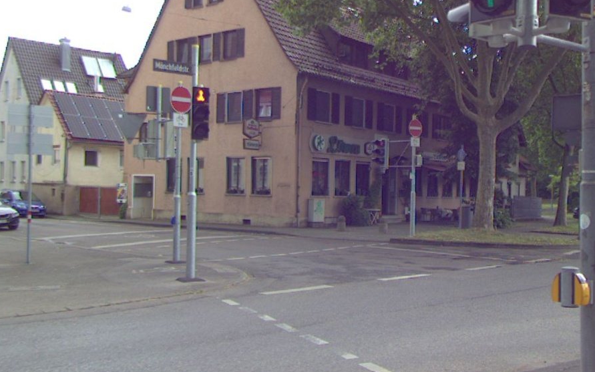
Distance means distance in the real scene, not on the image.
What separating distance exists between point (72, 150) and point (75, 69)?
12.9 metres

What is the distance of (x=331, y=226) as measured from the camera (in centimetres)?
2636

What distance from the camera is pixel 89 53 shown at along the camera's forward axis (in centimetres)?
5254

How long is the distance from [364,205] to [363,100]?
529 centimetres

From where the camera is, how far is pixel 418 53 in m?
30.2

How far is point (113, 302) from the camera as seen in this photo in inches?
355

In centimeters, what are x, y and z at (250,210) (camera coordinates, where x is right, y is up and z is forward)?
(-206, -103, 2969)

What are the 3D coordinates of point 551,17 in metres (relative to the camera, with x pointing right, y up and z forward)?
(1.43, 0.92, 3.63)

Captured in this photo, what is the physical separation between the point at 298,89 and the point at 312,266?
15.4 metres

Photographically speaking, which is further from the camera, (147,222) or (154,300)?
(147,222)

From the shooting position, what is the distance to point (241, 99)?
29995 mm

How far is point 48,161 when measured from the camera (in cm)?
4121

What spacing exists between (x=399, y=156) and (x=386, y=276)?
2259cm

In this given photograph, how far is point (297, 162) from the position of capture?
28445 mm

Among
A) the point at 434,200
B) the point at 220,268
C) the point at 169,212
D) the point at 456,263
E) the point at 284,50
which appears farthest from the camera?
the point at 434,200

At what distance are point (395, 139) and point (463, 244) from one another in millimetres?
15261

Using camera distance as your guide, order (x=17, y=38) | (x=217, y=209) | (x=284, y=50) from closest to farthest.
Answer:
(x=284, y=50) → (x=217, y=209) → (x=17, y=38)

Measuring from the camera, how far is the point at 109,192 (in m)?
37.9

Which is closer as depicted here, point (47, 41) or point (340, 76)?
point (340, 76)

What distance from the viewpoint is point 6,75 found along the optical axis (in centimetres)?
5006

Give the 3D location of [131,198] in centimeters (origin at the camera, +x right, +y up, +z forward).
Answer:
(-881, -66, 3568)

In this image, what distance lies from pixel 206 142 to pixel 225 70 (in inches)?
134

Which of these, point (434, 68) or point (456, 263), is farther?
point (434, 68)
